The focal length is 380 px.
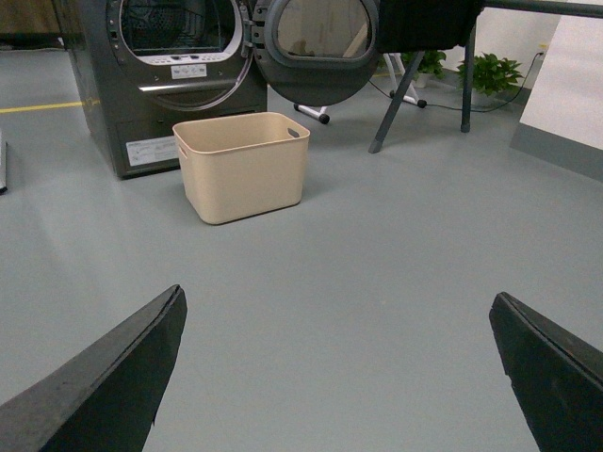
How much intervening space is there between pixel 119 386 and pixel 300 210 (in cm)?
116.8

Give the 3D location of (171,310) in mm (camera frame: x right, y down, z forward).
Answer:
(-31, 19, 90)

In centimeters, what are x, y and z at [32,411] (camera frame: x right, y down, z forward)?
(-4.2, 2.8, 5.9)

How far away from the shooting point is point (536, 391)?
82 mm

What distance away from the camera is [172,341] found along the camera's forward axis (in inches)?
3.64

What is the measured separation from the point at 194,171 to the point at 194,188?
6.7cm

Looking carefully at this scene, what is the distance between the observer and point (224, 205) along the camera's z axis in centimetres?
110.6

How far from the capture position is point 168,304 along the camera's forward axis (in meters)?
0.090

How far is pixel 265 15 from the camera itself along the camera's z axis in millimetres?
1214

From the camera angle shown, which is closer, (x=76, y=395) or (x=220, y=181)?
(x=76, y=395)

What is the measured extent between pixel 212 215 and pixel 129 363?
1.062m

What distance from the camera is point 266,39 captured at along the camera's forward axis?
1.237 metres

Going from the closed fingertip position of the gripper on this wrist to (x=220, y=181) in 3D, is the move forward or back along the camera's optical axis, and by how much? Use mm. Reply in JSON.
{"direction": "forward", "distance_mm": 952}

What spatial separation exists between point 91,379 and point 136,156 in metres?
1.349

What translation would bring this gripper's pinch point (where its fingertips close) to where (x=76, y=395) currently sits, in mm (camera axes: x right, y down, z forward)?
(-48, 9, -40)

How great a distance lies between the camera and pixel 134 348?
7.5 centimetres

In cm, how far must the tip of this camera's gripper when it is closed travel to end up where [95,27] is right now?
126.7

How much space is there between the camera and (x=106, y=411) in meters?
0.068

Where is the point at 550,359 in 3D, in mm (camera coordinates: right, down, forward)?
(53, 27, 79)

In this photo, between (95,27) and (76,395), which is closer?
(76,395)

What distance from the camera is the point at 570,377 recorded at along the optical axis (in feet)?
0.243
